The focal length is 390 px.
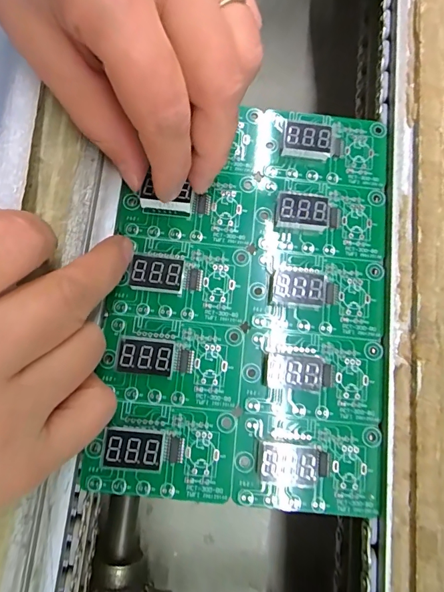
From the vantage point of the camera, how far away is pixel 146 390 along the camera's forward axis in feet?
0.549

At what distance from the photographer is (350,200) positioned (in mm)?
187

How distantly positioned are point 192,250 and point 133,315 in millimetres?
40

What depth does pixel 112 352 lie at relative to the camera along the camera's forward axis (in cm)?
17.0

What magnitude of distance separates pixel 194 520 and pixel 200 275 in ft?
0.584

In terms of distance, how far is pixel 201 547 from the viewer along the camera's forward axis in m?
0.255

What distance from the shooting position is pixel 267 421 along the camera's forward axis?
0.547ft

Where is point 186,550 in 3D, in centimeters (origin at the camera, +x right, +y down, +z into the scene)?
(-2.3, 16.5, 25.3)

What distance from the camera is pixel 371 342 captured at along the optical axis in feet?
0.573

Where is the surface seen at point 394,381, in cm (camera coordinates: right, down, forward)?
(7.4, 3.7, 16.8)

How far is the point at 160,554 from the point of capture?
0.252 metres

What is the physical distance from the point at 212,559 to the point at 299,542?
0.057 m

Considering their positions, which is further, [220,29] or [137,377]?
[137,377]

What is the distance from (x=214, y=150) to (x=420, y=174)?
0.325 feet

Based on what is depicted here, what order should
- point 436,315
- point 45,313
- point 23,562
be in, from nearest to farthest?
point 45,313 → point 23,562 → point 436,315

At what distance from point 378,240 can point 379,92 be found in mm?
83

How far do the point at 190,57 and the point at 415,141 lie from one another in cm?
12.0

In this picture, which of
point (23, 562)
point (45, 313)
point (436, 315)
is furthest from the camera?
point (436, 315)

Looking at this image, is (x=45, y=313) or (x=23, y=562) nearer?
(x=45, y=313)

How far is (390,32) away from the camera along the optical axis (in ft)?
0.677

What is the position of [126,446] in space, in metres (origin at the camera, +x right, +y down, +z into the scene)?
(-0.038, 0.060, 0.156)

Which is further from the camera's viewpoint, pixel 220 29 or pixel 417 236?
pixel 417 236

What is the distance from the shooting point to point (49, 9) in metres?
0.118
